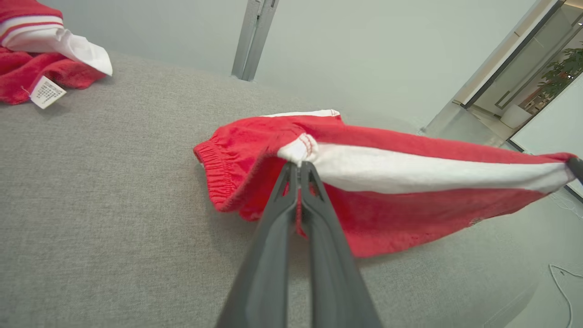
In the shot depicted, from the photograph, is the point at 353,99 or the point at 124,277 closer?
the point at 124,277

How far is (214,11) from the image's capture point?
0.59m

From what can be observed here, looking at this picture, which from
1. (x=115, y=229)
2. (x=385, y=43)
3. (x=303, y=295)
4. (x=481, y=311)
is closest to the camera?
(x=115, y=229)

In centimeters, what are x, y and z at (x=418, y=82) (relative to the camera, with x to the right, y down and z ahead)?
(55.4, -32.1, 96.0)

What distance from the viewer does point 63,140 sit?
0.19m

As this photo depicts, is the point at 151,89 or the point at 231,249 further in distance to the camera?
the point at 151,89

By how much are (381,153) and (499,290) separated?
0.37 m

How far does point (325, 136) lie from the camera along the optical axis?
116mm

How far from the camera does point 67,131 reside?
0.660 feet

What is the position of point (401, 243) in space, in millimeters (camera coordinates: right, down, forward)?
(97, 78, 196)

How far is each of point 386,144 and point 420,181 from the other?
0.03 m

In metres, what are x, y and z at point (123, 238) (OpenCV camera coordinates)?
(-0.126, 0.062, 0.162)

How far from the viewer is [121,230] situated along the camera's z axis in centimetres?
16.5

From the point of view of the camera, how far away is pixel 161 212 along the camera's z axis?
18.6 centimetres

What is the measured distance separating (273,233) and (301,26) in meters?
0.74

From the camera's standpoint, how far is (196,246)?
179mm

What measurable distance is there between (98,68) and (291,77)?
60.9 centimetres

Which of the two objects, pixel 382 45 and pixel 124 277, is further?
pixel 382 45

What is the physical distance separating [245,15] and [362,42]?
0.41m

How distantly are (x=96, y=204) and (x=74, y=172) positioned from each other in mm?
38

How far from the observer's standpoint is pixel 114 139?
21.5cm

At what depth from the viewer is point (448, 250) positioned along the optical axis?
30.7 cm

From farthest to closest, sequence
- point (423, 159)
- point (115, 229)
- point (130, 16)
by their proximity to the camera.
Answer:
point (130, 16) → point (115, 229) → point (423, 159)
